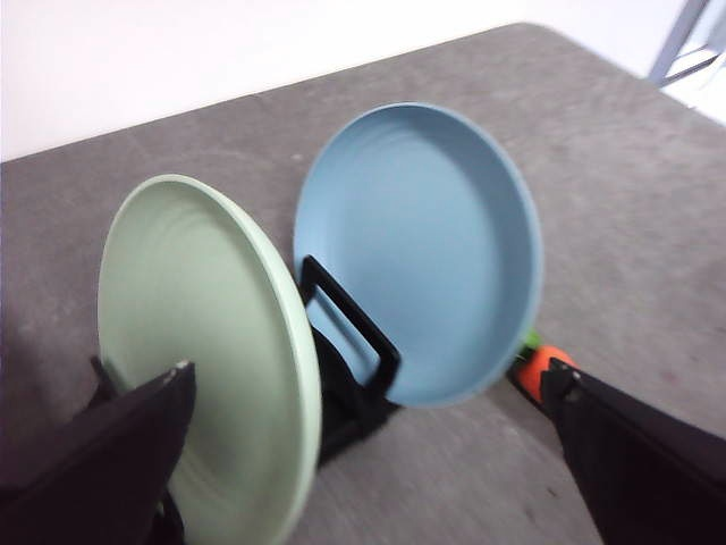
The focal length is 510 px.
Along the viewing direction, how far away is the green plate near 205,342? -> 29.5 cm
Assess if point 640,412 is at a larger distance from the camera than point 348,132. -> No
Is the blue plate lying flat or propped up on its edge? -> The blue plate is propped up on its edge.
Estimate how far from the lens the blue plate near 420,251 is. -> 36.1 cm
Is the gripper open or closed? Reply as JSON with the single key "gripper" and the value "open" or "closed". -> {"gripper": "open"}
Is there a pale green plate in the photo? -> Yes, there is a pale green plate in the photo.
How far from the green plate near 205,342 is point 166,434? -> 18.9 cm
